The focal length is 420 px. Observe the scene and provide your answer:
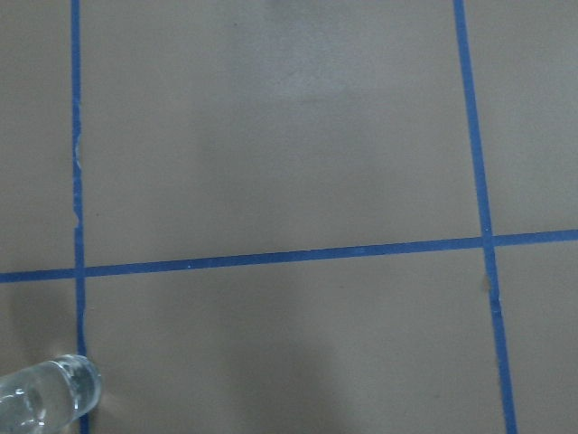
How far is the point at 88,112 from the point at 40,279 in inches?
7.05

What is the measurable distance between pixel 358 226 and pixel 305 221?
51 millimetres

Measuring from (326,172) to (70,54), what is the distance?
301 mm

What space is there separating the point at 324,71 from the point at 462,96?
13.8cm

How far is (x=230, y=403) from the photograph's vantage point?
0.399 m

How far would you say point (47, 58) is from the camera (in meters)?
0.447

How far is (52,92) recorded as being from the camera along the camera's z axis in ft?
1.453

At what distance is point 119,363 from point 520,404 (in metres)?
0.380

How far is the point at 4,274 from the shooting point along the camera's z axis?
0.428m

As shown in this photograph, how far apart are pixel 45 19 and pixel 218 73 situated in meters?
0.203

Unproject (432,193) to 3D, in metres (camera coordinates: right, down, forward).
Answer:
(0.137, -0.022, 0.404)

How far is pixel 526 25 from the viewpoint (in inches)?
16.21

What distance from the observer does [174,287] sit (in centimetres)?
41.3

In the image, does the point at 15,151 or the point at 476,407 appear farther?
the point at 15,151

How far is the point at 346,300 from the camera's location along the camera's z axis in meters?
0.400

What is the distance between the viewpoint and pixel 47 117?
0.441 m

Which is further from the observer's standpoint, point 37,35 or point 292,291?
point 37,35

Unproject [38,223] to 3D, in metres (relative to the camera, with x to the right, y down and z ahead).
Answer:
(-0.260, 0.008, 0.430)

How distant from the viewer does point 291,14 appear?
0.431 meters

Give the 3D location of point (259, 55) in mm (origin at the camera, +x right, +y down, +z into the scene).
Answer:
(-31, -164, 430)
